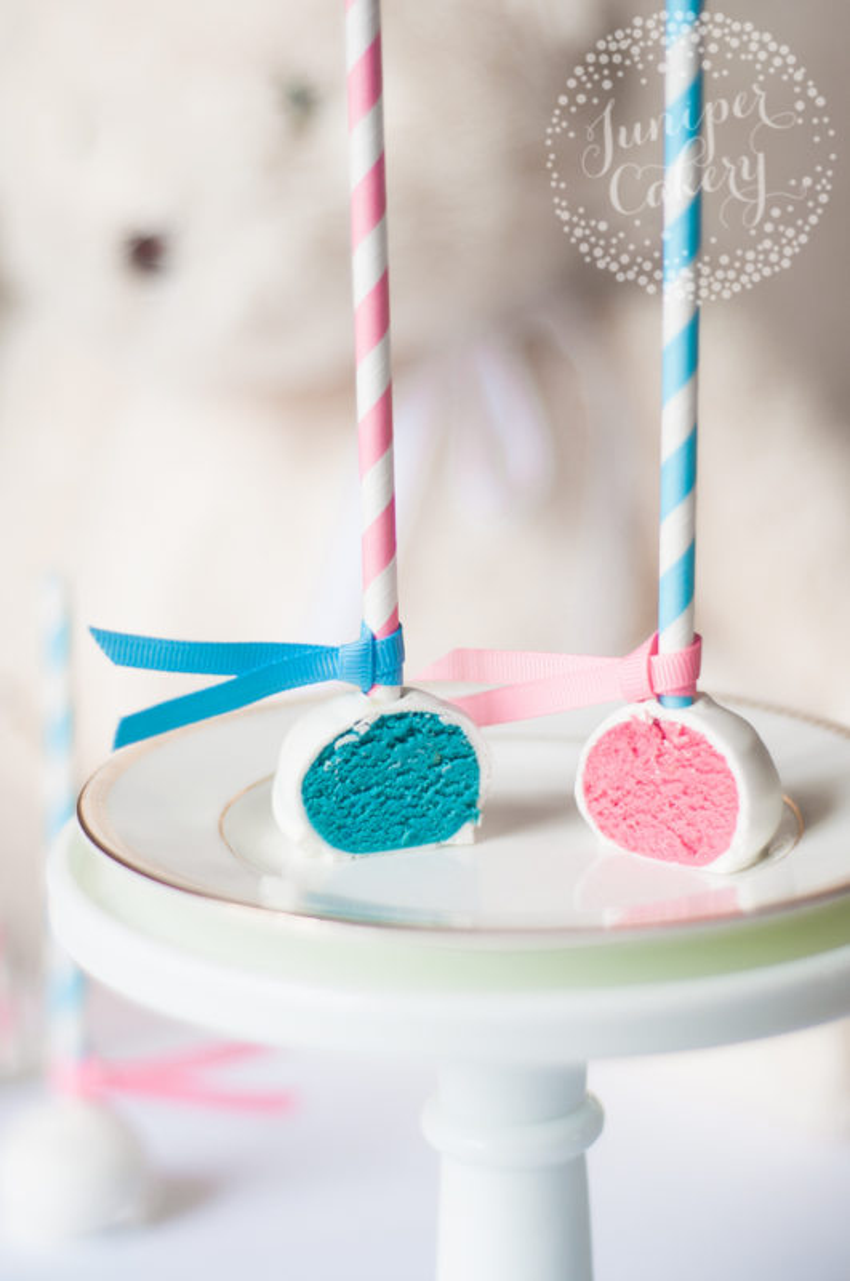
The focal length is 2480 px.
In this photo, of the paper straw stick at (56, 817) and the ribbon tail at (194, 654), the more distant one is the paper straw stick.
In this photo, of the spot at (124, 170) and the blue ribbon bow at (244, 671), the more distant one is the spot at (124, 170).
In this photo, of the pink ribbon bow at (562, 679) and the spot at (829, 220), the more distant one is the spot at (829, 220).
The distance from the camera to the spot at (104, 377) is 60.3 cm.
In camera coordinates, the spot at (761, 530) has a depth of 57.4 cm.
